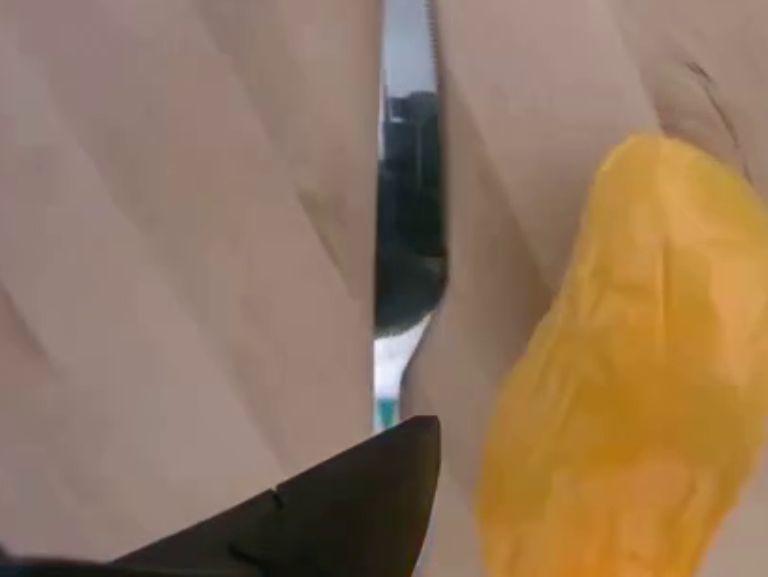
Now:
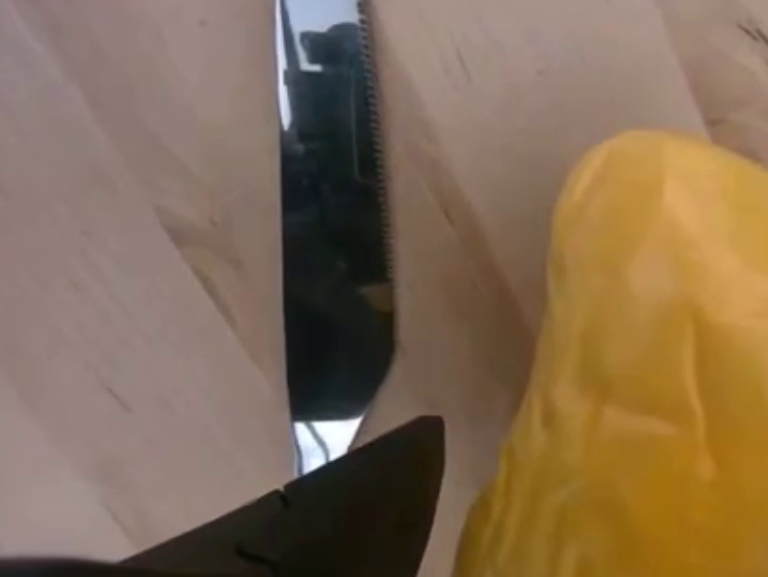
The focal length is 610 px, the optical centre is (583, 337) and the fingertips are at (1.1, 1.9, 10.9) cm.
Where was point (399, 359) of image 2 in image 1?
[448, 292]
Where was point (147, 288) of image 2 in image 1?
[282, 243]
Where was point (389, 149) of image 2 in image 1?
[447, 158]
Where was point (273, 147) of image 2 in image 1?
[371, 165]
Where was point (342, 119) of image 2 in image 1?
[413, 153]
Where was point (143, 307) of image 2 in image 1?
[278, 255]
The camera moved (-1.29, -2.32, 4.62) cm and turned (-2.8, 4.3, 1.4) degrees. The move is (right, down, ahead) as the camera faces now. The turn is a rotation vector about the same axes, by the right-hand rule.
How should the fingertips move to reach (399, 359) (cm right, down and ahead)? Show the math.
Match in image 1: (448, 292)
Lens distortion: small
Without the rotation = (448, 292) rotated by (2.8, -4.3, -1.4) degrees = (397, 265)
Parallax in y = 265 - 359 = -94 px
Pixels from centre = 265 - 337 = -72 px
Depth = (focal length · move down - pixels from centre · move ahead) / parallax = (610 · (-2.32) - (-72) · 4.62) / (-94) = (-1415.2 - (-332.64)) / (-94) = -1082.56 / (-94) = 11.5 cm
Right of the camera = (x - centre x) · depth / focal length = (399 - 583) · 11.5 / 610 = -3.5 cm
Down from the camera = (y - centre y) · depth / focal length = (359 - 337) · 11.5 / 610 = 0.4 cm
From the fingertips = (right, down, depth) - fingertips = (-3.5, 0.4, 11.5) - (1.1, 1.9, 10.9) = (-4.6, -1.5, 0.6) cm
Would closing now pinch that exact spot? maybe
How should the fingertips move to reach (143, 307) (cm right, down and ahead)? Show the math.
Match in image 1: (278, 255)
Lens distortion: small
Without the rotation = (278, 255) rotated by (2.8, -4.3, -1.4) degrees = (213, 229)
Parallax in y = 229 - 307 = -78 px
Pixels from centre = 229 - 337 = -108 px
Depth = (focal length · move down - pixels from centre · move ahead) / parallax = (610 · (-2.32) - (-108) · 4.62) / (-78) = (-1415.2 - (-498.96)) / (-78) = -916.24 / (-78) = 11.7 cm
Right of the camera = (x - centre x) · depth / focal length = (143 - 583) · 11.7 / 610 = -8.4 cm
Down from the camera = (y - centre y) · depth / focal length = (307 - 337) · 11.7 / 610 = -0.6 cm
From the fingertips = (right, down, depth) - fingertips = (-8.4, -0.6, 11.7) - (1.1, 1.9, 10.9) = (-9.5, -2.5, 0.8) cm
Would closing now pinch that exact spot? no
